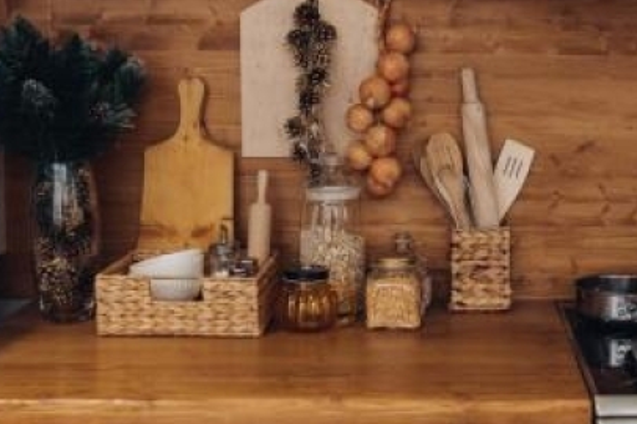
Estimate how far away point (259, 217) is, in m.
2.490
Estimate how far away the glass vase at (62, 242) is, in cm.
236.9
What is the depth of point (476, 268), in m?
2.453
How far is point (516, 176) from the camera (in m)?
2.576
